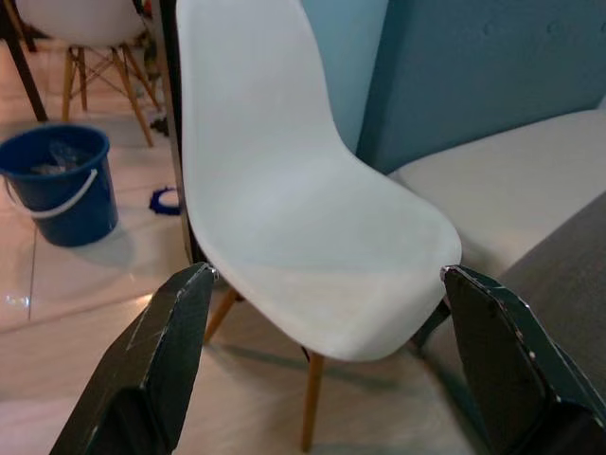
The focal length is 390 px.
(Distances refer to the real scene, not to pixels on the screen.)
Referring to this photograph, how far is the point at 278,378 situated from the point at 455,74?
82.3 centimetres

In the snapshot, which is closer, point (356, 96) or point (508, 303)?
point (508, 303)

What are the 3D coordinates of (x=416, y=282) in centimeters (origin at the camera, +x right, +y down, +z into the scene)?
(18.5, 9.5, 64.8)

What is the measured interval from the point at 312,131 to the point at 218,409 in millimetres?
643

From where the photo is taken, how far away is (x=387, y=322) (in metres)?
0.571

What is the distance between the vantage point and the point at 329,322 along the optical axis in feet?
1.811

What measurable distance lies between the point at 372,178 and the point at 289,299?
0.372m

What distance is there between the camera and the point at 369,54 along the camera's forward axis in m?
0.844

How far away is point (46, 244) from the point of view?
3.835ft

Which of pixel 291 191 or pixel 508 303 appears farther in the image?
pixel 291 191

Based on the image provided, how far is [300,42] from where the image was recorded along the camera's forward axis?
2.344ft

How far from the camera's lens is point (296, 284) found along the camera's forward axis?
0.596m

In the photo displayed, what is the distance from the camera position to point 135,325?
7.8cm

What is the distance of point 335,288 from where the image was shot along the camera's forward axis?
0.606 metres

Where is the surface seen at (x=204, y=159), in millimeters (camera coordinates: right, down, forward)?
(-151, -97, 570)

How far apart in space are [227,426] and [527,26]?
1.118 metres

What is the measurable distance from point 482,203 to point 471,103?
10.64 inches

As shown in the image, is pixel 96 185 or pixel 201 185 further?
pixel 96 185

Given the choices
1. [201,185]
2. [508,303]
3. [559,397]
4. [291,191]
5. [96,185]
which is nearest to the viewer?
[559,397]

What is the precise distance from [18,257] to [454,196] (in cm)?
121.9

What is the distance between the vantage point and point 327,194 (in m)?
0.788

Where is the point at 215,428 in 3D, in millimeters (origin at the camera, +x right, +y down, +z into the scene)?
(-196, 439, 825)

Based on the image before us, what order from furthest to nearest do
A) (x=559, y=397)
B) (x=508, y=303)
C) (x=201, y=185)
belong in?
(x=201, y=185)
(x=508, y=303)
(x=559, y=397)
